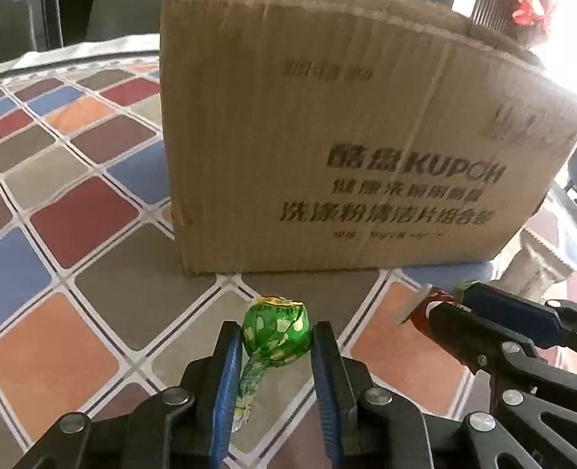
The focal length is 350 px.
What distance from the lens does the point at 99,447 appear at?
2.29 inches

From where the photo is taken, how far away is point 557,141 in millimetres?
145

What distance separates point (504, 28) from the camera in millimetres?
1887

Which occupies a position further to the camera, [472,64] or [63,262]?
[63,262]

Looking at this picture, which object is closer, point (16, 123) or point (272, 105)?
point (272, 105)

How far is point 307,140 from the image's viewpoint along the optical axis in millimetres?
133

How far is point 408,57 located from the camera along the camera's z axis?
108 mm

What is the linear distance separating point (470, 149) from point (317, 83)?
0.272ft

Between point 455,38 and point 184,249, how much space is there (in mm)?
159

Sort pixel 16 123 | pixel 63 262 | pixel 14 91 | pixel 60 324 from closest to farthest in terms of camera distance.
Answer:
pixel 60 324 < pixel 63 262 < pixel 16 123 < pixel 14 91

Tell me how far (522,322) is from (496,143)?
3.35 inches

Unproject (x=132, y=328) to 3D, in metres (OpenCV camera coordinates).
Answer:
(-0.083, 0.050, 0.166)

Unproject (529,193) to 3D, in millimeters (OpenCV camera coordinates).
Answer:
(150, -27, 176)

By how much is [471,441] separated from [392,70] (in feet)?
0.385

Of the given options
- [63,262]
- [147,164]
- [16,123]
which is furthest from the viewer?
[16,123]

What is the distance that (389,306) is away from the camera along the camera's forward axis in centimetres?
20.0

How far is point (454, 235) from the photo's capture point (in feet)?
0.654

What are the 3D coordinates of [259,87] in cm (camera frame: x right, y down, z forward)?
(-1.0, -5.1, 11.3)

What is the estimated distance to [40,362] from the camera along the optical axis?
0.141 m

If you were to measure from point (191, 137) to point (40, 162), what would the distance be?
22.6 cm

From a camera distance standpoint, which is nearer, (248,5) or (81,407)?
(248,5)

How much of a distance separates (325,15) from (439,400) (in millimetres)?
187

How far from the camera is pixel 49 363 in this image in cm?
14.2
